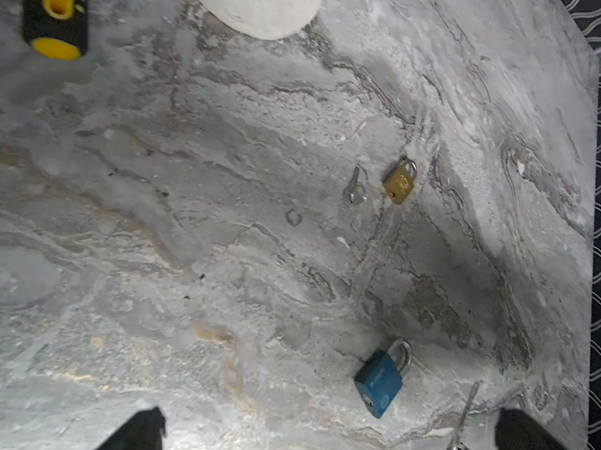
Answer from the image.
### If you guide a person facing the camera toward the brass padlock at pixel 398,185 by clock directions, with 12 straight ahead, is it closer to 9 o'clock or 3 o'clock?
9 o'clock

### Poking the brass padlock at pixel 398,185 so it moves toward the image's vertical centre line: left or right side?
right

